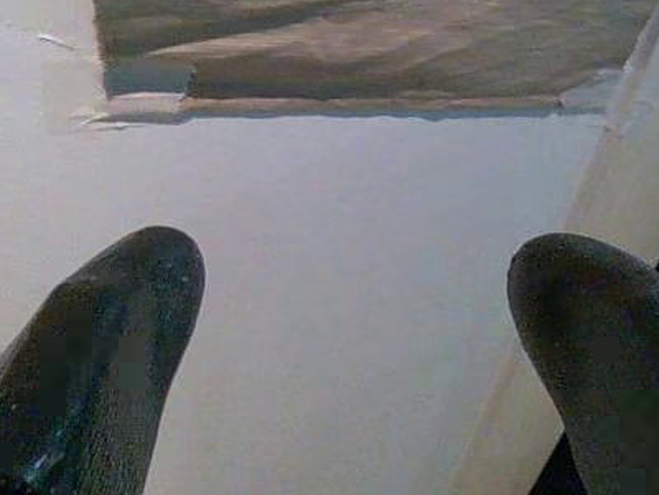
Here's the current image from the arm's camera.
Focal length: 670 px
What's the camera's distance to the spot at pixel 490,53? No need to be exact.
39 centimetres

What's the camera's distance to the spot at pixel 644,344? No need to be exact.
7 centimetres

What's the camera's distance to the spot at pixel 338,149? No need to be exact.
42 centimetres

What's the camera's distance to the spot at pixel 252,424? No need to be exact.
60 centimetres

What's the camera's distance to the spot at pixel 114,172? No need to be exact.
39 centimetres

